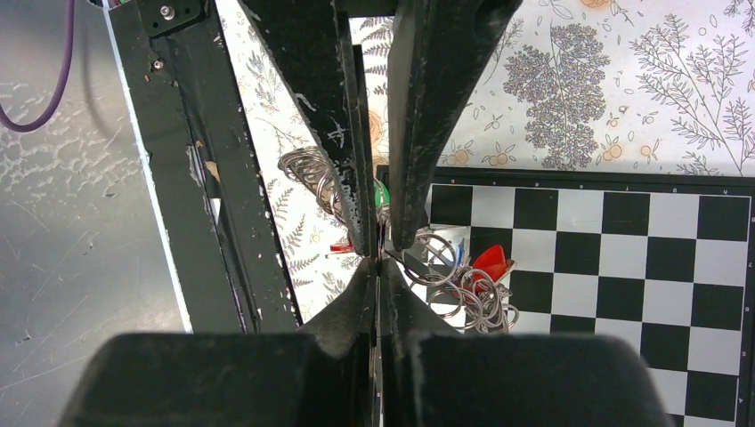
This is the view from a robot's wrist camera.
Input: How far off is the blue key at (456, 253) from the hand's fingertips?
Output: That's about 19.3 centimeters.
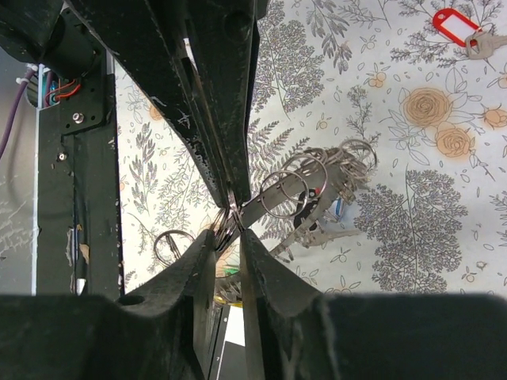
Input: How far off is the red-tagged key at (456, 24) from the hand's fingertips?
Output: That's about 32.7 centimeters.
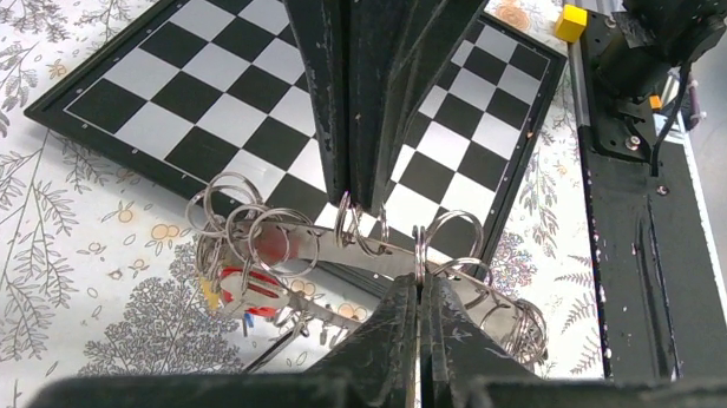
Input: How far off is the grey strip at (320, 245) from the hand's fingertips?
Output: That's about 4.4 centimeters.
